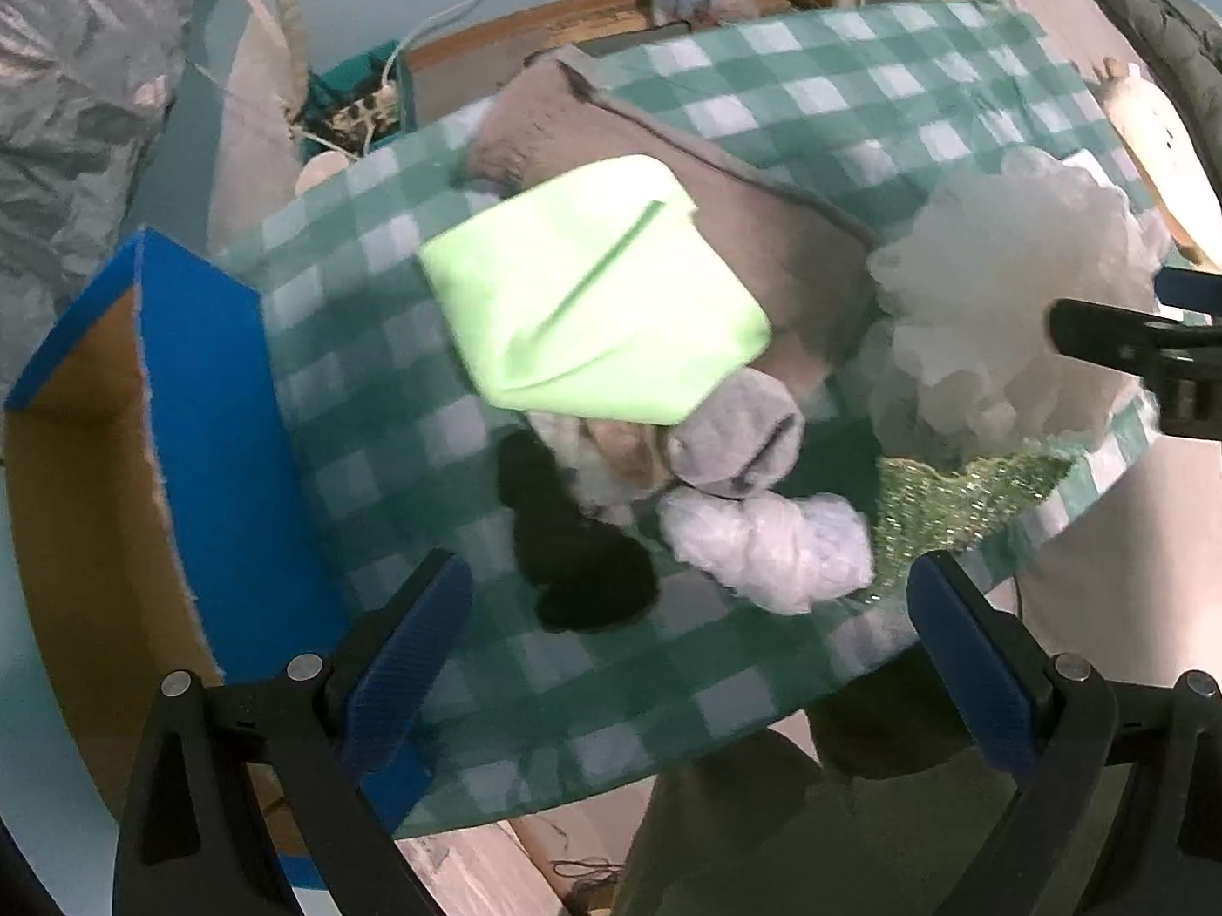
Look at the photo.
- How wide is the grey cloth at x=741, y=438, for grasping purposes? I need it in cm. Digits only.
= 5.4
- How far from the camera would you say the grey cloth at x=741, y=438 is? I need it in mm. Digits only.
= 205
